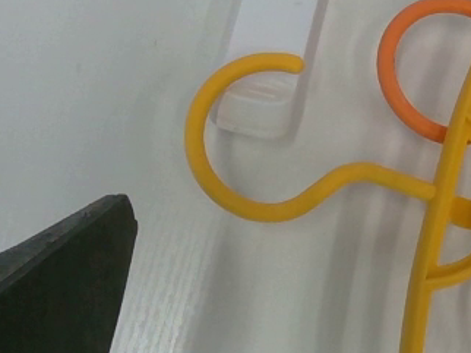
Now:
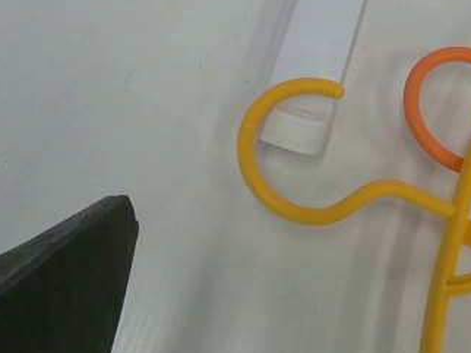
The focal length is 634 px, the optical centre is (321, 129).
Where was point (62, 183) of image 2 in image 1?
[15, 188]
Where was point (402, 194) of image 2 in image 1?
[375, 177]
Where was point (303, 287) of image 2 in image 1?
[278, 281]
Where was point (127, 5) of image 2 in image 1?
out of view
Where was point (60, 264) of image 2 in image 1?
on the gripper
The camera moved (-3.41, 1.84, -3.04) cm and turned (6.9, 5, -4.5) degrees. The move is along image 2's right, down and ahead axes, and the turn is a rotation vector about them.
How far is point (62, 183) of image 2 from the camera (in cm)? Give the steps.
In image 1: (15, 188)
Lens distortion: small
Corrected for the turn = (15, 188) rotated by (-6.9, -5, 4.5) degrees = (-70, 243)
Disparity in x = -70 - 62 = -132 px
Pixels from centre = -70 - 321 = -391 px
Depth = (focal length * move right - pixels from centre * move ahead) / disparity = (634 * (-3.41) - (-391) * (-3.04)) / (-132) = (-2161.94 - 1188.64) / (-132) = -3350.58 / (-132) = 25.4 cm
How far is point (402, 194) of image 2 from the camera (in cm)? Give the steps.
In image 1: (375, 177)
Lens distortion: small
Corrected for the turn = (375, 177) rotated by (-6.9, -5, 4.5) degrees = (313, 257)
Disparity in x = 313 - 402 = -89 px
Pixels from centre = 313 - 321 = -8 px
Depth = (focal length * move right - pixels from centre * move ahead) / disparity = (634 * (-3.41) - (-8) * (-3.04)) / (-89) = (-2161.94 - 24.32) / (-89) = -2186.26 / (-89) = 24.6 cm
